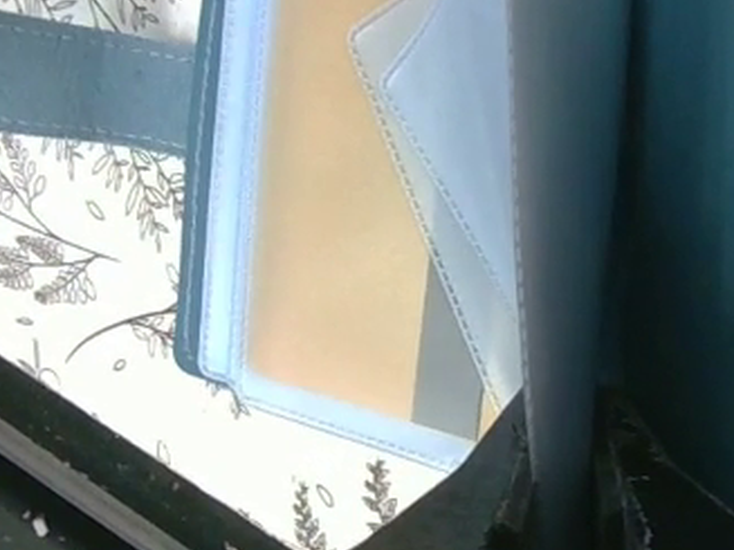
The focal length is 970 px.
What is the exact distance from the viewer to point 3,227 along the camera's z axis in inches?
9.52

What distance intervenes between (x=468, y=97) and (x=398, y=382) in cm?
5.0

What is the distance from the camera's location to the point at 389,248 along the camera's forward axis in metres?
0.171

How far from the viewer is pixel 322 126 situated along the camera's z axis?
179 millimetres

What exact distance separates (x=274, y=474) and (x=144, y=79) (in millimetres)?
83

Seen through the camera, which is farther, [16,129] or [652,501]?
[16,129]

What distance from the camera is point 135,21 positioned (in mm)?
210

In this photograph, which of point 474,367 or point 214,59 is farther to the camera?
point 214,59

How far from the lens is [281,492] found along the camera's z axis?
204 millimetres

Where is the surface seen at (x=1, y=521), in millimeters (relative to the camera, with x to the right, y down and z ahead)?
(-86, 60, 258)

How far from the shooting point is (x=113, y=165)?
219 millimetres

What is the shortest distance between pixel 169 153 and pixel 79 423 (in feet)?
0.232

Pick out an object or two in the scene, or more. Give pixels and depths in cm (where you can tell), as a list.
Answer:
- yellow card [333,169]: 17.8 cm
- blue strap [66,77]: 21.7 cm
- clear sleeve [560,77]

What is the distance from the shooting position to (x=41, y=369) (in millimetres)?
242

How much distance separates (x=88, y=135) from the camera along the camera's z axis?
0.218 m

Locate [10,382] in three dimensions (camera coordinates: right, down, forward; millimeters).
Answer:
(-82, 26, 251)
